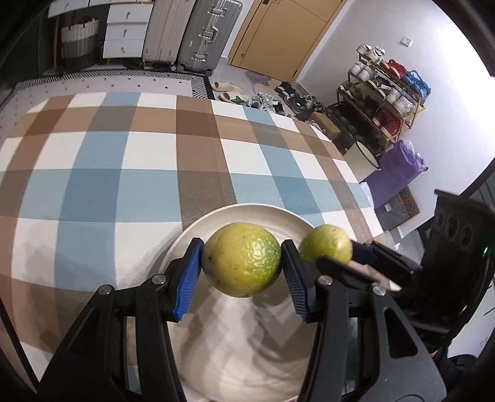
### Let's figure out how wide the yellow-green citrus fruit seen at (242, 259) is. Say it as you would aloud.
Five centimetres

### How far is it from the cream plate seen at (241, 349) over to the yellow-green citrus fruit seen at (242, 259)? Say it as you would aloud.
Thirteen centimetres

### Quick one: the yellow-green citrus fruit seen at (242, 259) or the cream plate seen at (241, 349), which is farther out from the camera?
The cream plate

